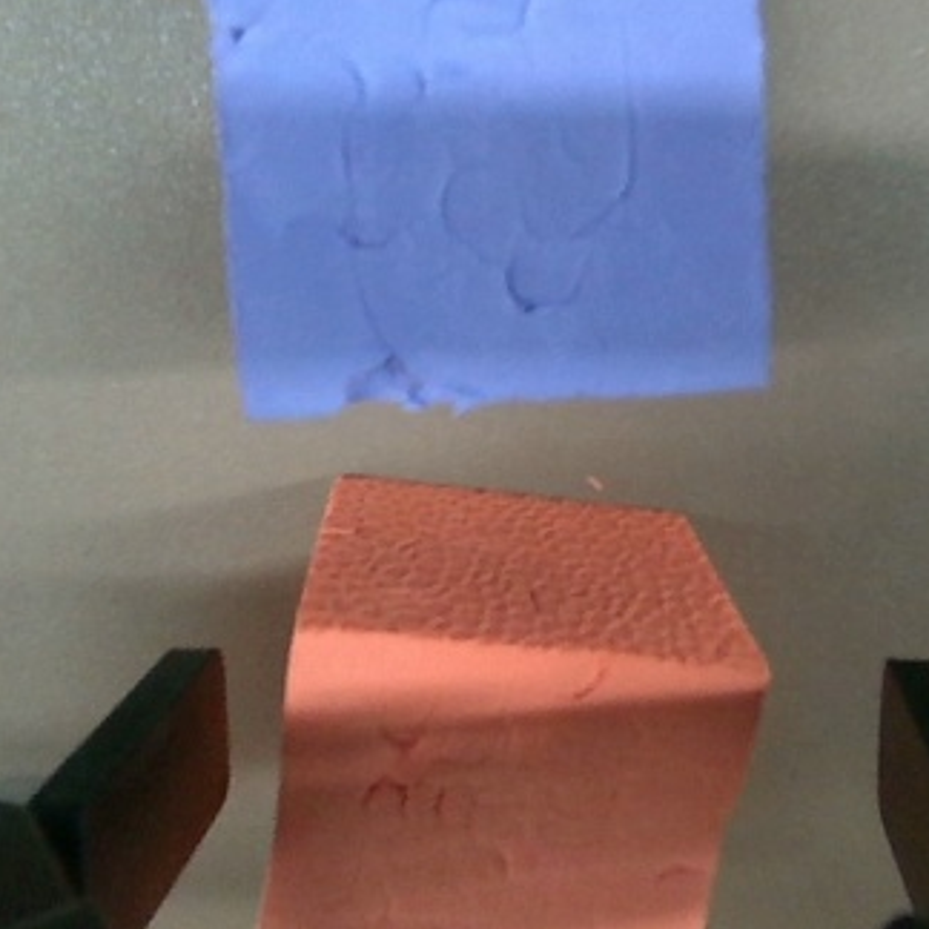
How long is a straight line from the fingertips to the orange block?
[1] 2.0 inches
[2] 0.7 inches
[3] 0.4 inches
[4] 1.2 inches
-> 4
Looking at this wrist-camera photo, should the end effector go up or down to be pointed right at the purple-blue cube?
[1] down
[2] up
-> 2
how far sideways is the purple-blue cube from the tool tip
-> 0.2 inches to the left.
